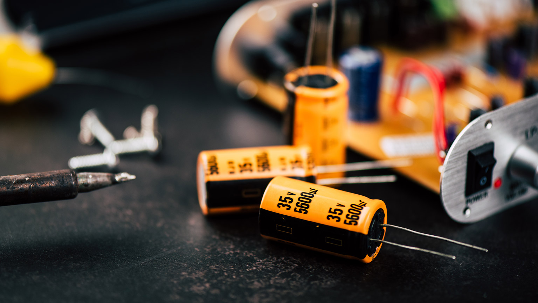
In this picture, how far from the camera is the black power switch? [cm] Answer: 21.1 centimeters.
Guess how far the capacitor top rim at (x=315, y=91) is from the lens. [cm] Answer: 22.8 centimeters.
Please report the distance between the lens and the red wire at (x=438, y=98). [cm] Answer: It's about 23.3 centimeters away.
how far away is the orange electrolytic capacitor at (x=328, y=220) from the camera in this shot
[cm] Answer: That's 20.2 centimeters.
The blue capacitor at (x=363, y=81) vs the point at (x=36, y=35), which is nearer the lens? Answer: The blue capacitor at (x=363, y=81), I think.
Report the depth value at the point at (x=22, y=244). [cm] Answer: About 21.1 centimeters from the camera.
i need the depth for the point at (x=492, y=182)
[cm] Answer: The camera is 21.8 centimeters from the point at (x=492, y=182).
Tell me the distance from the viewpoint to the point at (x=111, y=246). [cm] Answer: It's about 21.2 centimeters away.
